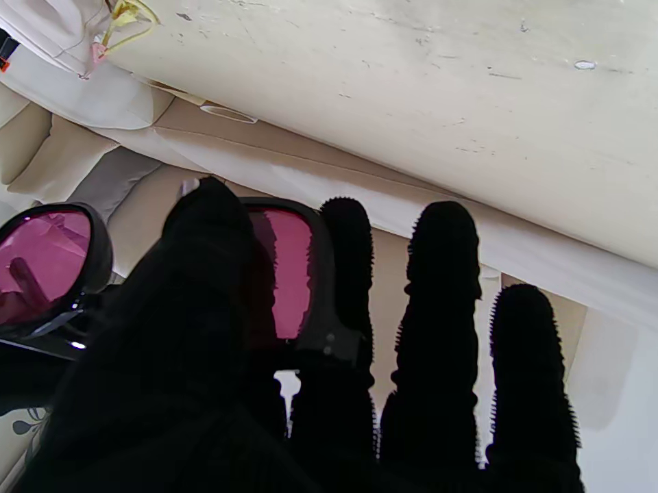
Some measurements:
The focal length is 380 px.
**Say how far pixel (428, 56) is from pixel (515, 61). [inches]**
Approx. 2.2 inches.

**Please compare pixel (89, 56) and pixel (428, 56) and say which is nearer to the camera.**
Pixel (428, 56).

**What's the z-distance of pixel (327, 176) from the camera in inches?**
Approx. 20.7 inches.

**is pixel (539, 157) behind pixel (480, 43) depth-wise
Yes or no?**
Yes.

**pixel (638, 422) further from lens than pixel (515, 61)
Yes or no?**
Yes.

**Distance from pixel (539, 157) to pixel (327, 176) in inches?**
Approx. 11.4 inches.

